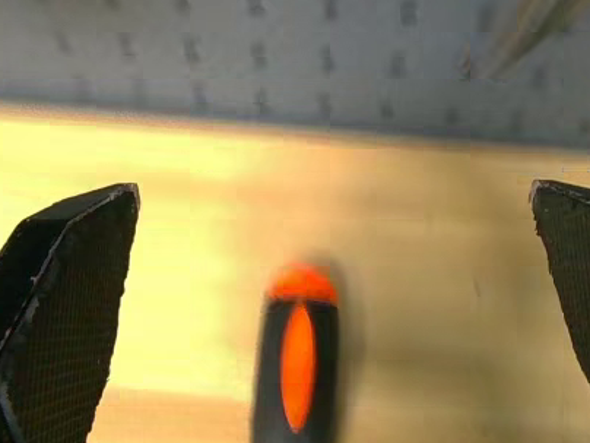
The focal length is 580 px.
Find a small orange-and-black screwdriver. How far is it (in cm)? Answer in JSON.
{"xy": [294, 415], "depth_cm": 16.1}
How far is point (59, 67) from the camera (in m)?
0.242
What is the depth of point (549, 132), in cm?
23.8
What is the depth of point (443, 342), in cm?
18.9
